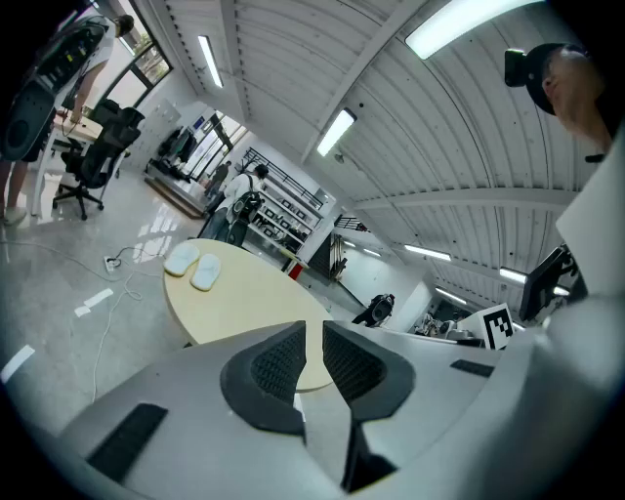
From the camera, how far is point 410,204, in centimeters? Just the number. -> 246.4
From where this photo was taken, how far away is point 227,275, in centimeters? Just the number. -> 61.6
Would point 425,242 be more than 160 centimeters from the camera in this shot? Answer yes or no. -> yes
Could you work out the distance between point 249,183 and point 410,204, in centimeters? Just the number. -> 275.7
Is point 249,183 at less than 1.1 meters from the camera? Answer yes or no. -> no
